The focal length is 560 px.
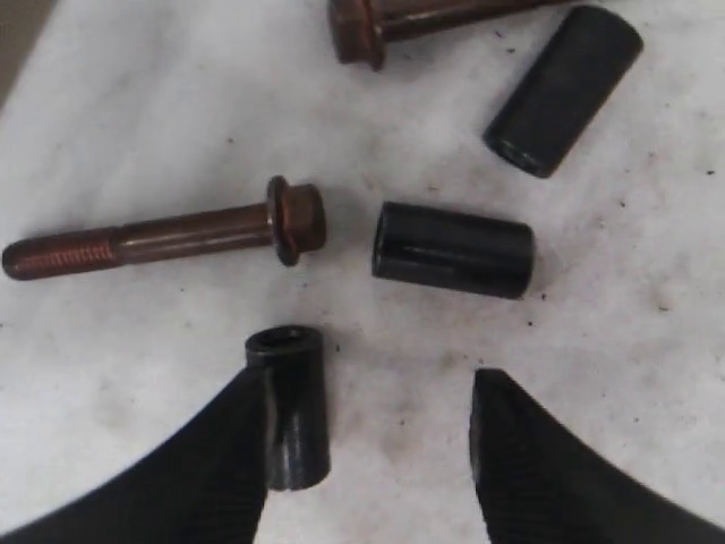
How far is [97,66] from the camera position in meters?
0.130

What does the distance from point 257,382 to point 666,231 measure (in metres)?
0.102

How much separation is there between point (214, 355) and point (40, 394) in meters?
0.046

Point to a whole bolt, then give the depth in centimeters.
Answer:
(171, 237), 12.7 centimeters

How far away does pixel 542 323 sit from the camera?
139mm

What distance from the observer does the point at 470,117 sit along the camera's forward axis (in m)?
0.131

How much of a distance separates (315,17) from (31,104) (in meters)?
0.069

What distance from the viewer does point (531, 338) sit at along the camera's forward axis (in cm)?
14.0

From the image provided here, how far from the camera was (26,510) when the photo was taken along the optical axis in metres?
0.149

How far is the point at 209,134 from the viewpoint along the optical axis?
13.2 cm

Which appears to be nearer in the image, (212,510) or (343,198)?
(212,510)

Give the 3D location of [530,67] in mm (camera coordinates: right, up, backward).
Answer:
(36, 39, -122)

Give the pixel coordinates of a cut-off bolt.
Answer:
[431, 17]

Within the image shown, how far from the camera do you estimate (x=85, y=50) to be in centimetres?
12.9

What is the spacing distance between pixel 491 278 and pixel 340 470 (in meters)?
0.066

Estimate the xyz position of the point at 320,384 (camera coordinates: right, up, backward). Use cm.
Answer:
(-1.0, -3.2, -13.0)

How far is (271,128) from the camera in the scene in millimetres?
132

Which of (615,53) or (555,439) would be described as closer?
(555,439)

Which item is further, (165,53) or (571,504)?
(165,53)
